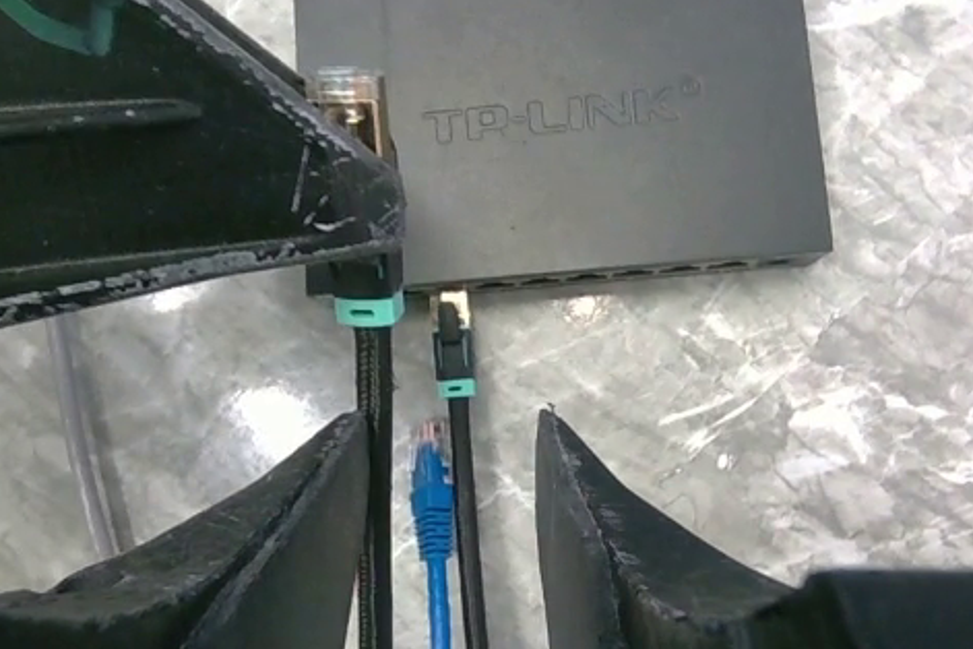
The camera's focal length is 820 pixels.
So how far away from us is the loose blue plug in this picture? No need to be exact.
approx. 251 mm
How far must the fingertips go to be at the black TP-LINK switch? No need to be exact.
approx. 137 mm
